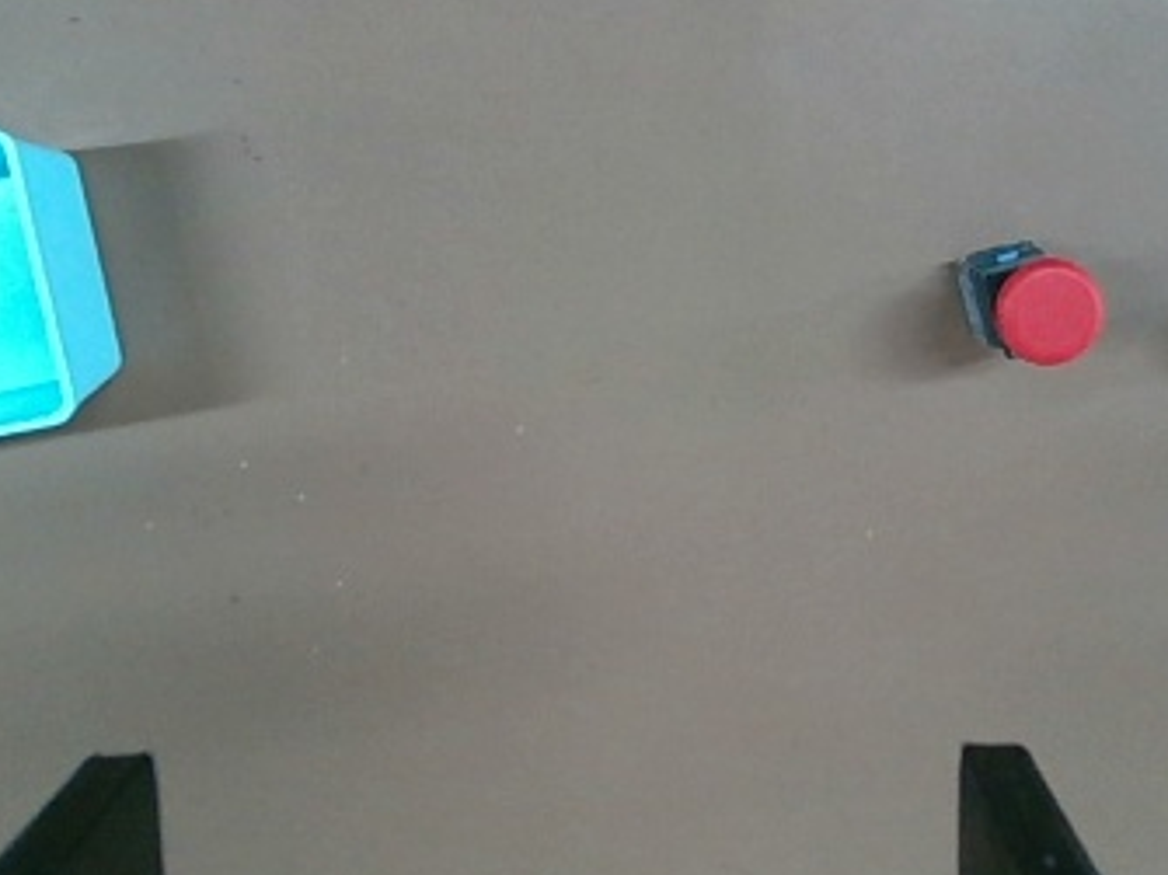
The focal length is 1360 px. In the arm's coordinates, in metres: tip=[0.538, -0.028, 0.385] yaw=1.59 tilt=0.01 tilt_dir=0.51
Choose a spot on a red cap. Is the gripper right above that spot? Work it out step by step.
Red cap: at (1047, 308)
Going straight down, the gripper lands at: (623, 327)
Gap right in the picture ~ 0.153 m
Gap up in the picture ~ 0.014 m
Picture right, in the arm's axes = (cos(yaw), sin(yaw)) = (cos(1.59), sin(1.59)) = (-0.019, 1.000)
Picture up, in the arm's axes = (-sin(yaw), cos(yaw)) = (-1.000, -0.019)
Move = gap right * picture right + gap up * picture up = 0.153 * (-0.019, 1.000) + 0.014 * (-1.000, -0.019) = (-0.017, 0.153) m
Goal = tip + move = (0.538, -0.028) + (-0.017, 0.153) = (0.521, 0.125) m
Length of the move = sqrt((-0.017)**2 + 0.153**2) = 0.154 m
Lined up (within 0.02 m)? 0.154 >= 0.02, so no
